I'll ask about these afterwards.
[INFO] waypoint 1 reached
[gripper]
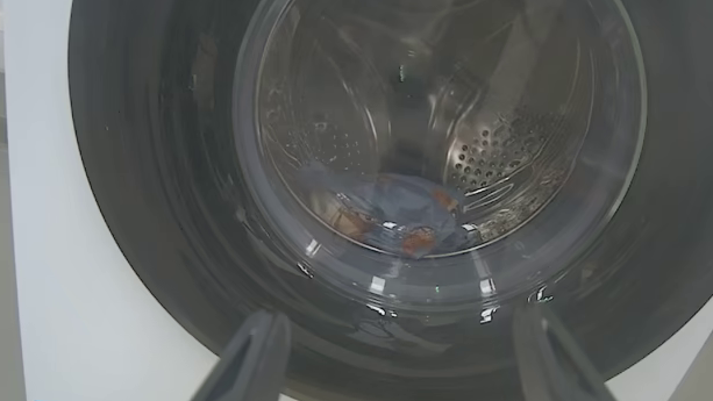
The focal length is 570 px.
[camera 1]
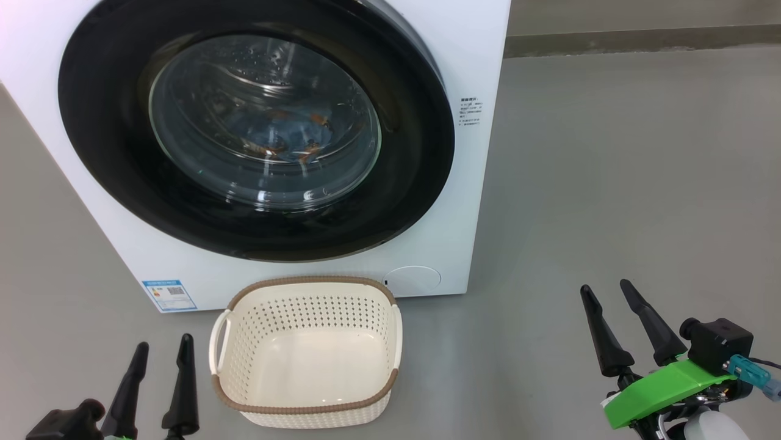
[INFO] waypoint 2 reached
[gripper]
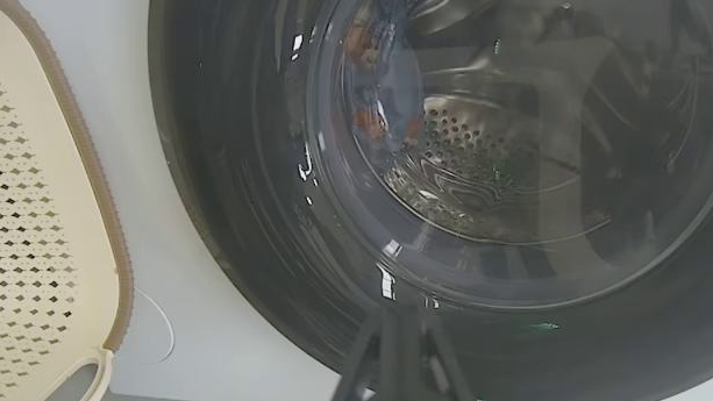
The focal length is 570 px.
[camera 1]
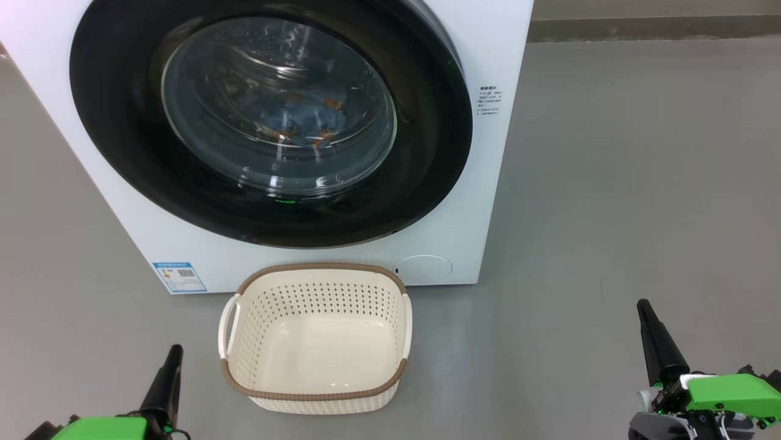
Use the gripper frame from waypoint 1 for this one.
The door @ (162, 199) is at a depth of 39.9 centimeters.
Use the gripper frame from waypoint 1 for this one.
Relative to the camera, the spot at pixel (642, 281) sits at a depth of 39.2 centimeters.
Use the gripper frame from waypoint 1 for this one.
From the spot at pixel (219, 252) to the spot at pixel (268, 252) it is 3.4 centimeters.
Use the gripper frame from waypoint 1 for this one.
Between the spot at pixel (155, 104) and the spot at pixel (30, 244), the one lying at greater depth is the spot at pixel (30, 244).
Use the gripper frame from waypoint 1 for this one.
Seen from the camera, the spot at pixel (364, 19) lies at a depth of 39.1 centimeters.
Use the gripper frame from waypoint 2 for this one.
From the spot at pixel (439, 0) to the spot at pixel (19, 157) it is 33.8 centimeters.
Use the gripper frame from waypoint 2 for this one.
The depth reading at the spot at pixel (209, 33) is 36.2 centimeters.
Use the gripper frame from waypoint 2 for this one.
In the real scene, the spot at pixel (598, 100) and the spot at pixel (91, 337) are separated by 42.5 centimeters, point to point.
